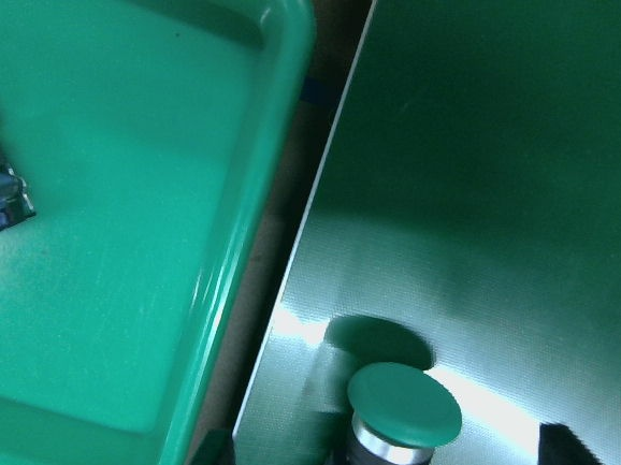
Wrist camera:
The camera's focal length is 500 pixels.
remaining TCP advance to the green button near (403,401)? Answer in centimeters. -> 0.8 centimeters.
